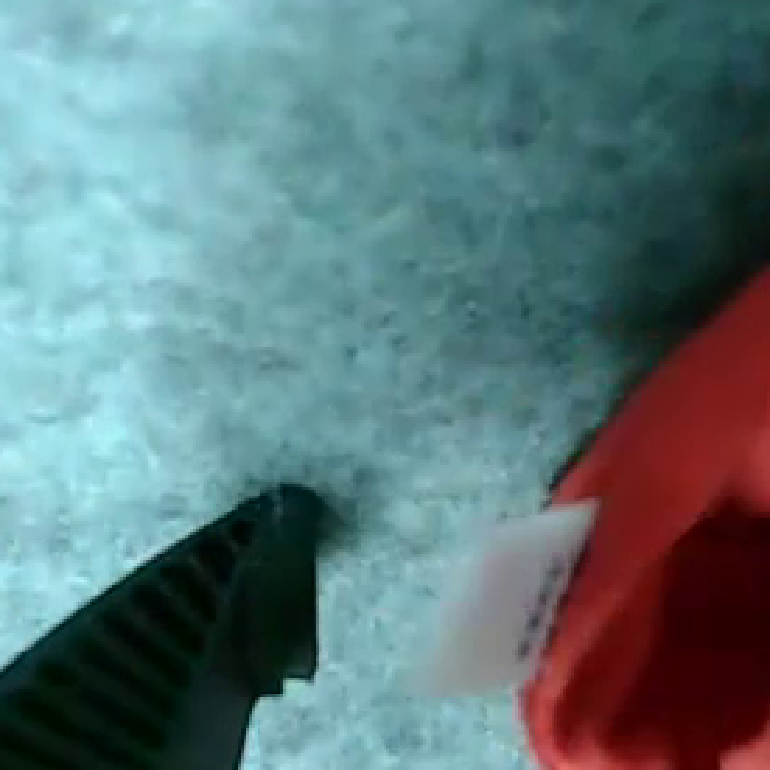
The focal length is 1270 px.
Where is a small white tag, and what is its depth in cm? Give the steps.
Location: (502, 597)
Edges: (464, 578), (553, 618)
Size in the image = √((553 − 464)² + (618 − 578)²) = 98 px
Real size ≈ 1.1 cm
Depth = focal length × real size / size in the image = 1270 × 1.1 / 98 = 14.3 cm
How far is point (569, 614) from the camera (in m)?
0.132
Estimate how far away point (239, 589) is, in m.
0.114
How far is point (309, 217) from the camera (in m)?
0.115
